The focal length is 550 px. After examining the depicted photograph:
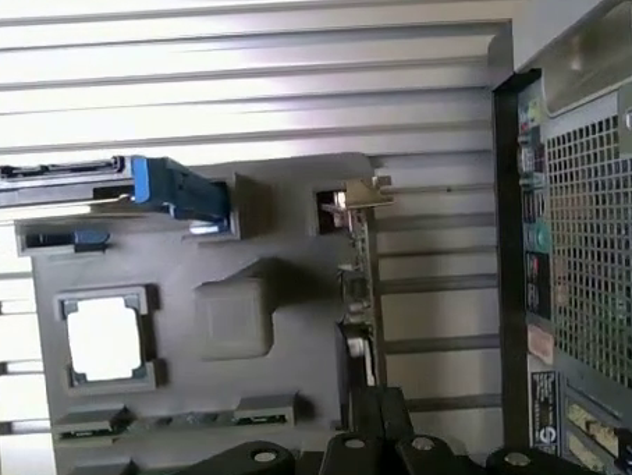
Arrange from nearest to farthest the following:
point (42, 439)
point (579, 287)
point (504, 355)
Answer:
point (579, 287)
point (504, 355)
point (42, 439)

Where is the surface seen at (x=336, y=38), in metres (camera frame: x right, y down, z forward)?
(0.013, -0.127, 0.352)

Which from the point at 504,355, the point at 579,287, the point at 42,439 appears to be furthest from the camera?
the point at 42,439

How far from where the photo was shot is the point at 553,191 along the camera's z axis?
282 millimetres

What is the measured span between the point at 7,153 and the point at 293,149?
0.185 metres

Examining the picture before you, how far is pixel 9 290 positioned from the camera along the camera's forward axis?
0.360m

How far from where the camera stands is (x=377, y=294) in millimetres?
340

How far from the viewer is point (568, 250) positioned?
0.880 feet

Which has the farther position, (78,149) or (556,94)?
(78,149)

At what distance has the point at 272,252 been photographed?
1.136 ft

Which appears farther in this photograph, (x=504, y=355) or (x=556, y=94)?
(x=504, y=355)

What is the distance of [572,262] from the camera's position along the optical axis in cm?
26.3

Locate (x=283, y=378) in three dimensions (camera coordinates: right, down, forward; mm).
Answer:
(-21, 90, 348)

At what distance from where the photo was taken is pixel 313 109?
1.157 feet

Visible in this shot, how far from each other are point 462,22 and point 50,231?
0.279 meters

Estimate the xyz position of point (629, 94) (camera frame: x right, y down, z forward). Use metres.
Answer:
(0.113, -0.052, 0.193)

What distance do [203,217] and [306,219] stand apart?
0.081m

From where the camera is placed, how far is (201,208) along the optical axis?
0.253 metres

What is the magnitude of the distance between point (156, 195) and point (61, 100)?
21.2cm

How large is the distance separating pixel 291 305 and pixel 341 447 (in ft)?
0.789

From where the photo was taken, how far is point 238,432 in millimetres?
349

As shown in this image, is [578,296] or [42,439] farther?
[42,439]

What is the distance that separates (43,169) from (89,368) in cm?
18.0
